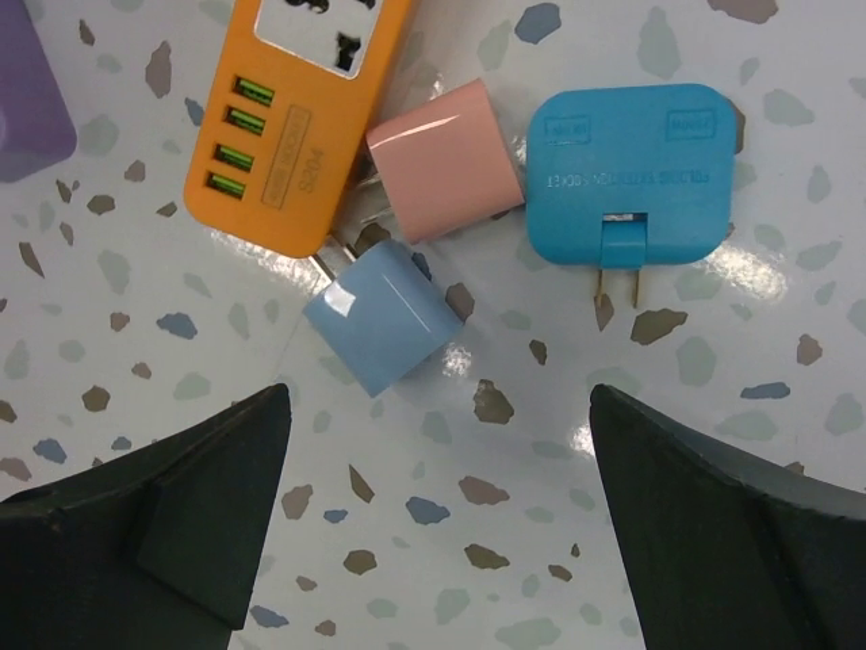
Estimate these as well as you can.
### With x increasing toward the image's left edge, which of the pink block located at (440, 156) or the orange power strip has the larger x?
the orange power strip

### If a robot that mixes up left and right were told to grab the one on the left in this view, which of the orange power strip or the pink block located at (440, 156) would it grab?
the pink block

